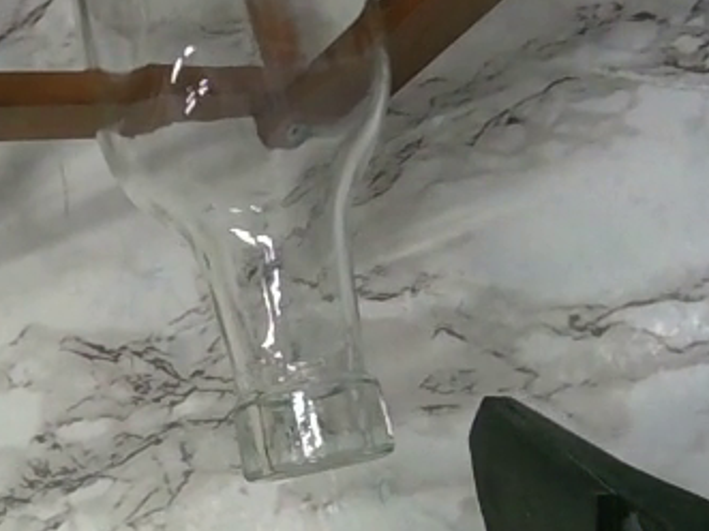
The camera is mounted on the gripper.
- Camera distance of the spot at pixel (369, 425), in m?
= 0.178
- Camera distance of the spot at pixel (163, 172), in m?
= 0.183
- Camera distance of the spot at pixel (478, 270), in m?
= 0.246
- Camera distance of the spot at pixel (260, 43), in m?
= 0.178
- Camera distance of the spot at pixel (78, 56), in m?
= 0.291
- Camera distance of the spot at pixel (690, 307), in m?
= 0.232
